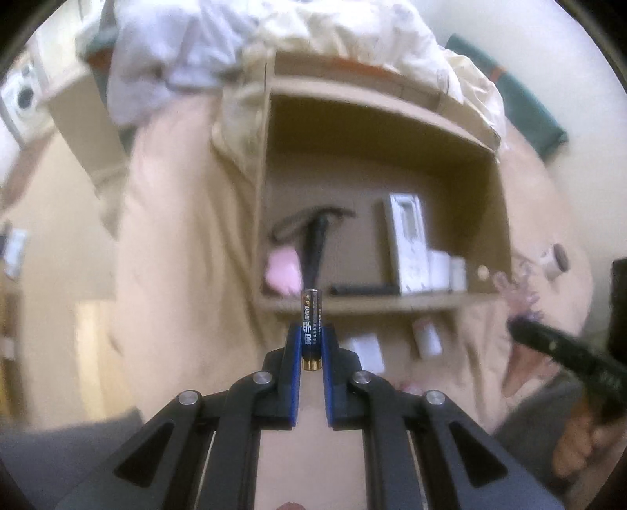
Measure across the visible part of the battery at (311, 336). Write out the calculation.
Actual size ≈ 4.2 cm
Opposite edges: (311, 370), (312, 288)
Size in the image = √((312 - 311)² + (370 - 288)²) = 82 px
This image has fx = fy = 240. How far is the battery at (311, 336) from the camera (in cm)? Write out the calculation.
Depth = focal length · actual size / size in the image = 240 · 4.2 / 82 = 12.3 cm
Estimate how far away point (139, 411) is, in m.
0.17
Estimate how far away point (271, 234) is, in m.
0.26
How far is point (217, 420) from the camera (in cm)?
6.2
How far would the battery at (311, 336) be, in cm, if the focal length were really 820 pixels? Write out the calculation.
Depth = focal length · actual size / size in the image = 820 · 4.2 / 82 = 42.0 cm
